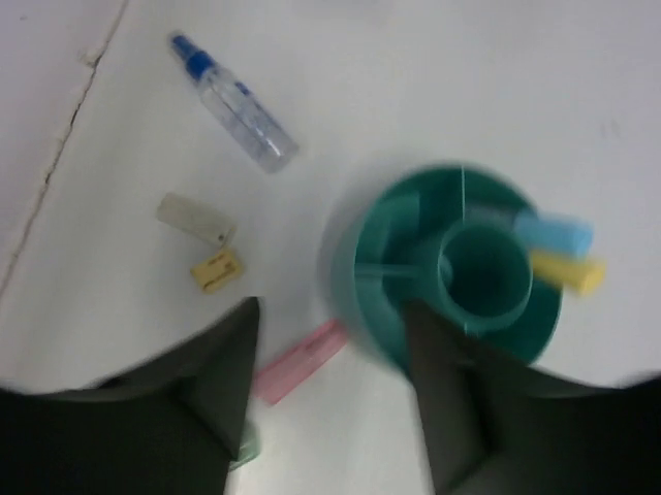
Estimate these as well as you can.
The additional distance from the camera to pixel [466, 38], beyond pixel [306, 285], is 7.2 cm.
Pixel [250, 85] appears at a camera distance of 34.0 cm.
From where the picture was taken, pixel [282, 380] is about 30.2 cm away.
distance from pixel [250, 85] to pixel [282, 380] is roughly 24.1 cm
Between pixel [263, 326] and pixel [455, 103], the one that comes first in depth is pixel [263, 326].
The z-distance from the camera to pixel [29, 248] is 28.4 cm.
